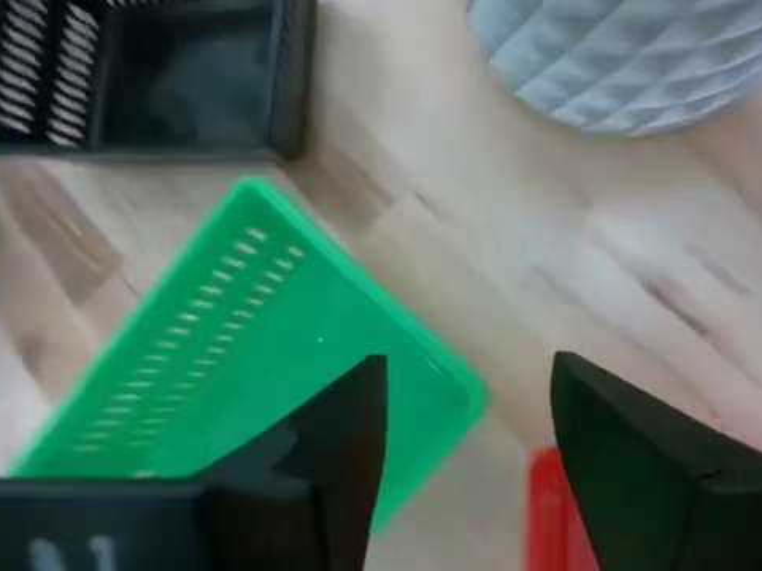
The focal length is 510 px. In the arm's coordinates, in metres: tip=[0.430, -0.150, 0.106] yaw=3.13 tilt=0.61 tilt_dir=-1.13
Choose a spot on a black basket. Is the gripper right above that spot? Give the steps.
Black basket: at (156, 78)
Going straight down, the gripper lands at: (526, 377)
Offset right in the picture ≈ -0.187 m
Offset up in the picture ≈ 0.156 m
Picture right, in the arm's axes = (cos(yaw), sin(yaw)) = (cos(3.13), sin(3.13)) = (-1.000, 0.012)
Picture up, in the arm's axes = (-sin(yaw), cos(yaw)) = (-0.012, -1.000)
Move = offset right × picture right + offset up × picture up = -0.187 × (-1.000, 0.012) + 0.156 × (-0.012, -1.000) = (0.185, -0.158) m
New position = tip + move = (0.430, -0.150) + (0.185, -0.158) = (0.615, -0.308) m
Length of the move = √(0.185² + (-0.158)²) = 0.243 m
Lined up (within 0.02 m)? 0.243 ≥ 0.02, so no
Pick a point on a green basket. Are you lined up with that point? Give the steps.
Green basket: at (265, 314)
Going straight down, the gripper lands at: (526, 377)
Offset right in the picture ≈ -0.113 m
Offset up in the picture ≈ 0.028 m
Picture right, in the arm's axes = (cos(yaw), sin(yaw)) = (cos(3.13), sin(3.13)) = (-1.000, 0.012)
Picture up, in the arm's axes = (-sin(yaw), cos(yaw)) = (-0.012, -1.000)
Move = offset right × picture right + offset up × picture up = -0.113 × (-1.000, 0.012) + 0.028 × (-0.012, -1.000) = (0.113, -0.029) m
New position = tip + move = (0.430, -0.150) + (0.113, -0.029) = (0.543, -0.179) m
Length of the move = √(0.113² + (-0.029)²) = 0.117 m
Lined up (within 0.02 m)? 0.117 ≥ 0.02, so no
